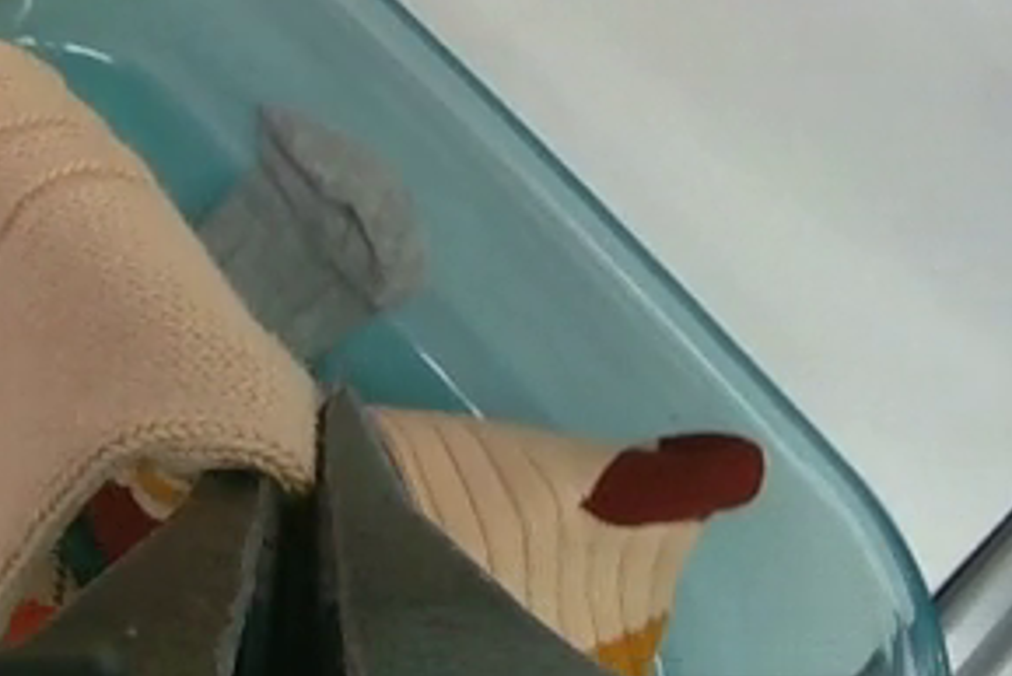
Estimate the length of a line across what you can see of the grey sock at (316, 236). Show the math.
Real size ≈ 5.9 cm
Opposite edges: (250, 170), (386, 306)
Size in pixels = √((386 - 250)² + (306 - 170)²) = 192 px
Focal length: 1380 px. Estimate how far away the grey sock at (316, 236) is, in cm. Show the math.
Depth = focal length × real size / size in pixels = 1380 × 5.9 / 192 = 42.4 cm
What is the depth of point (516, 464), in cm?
34.2
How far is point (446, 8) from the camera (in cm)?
47.3
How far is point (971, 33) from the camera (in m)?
0.511
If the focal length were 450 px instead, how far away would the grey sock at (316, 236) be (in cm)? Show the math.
Depth = focal length × real size / size in pixels = 450 × 5.9 / 192 = 13.8 cm
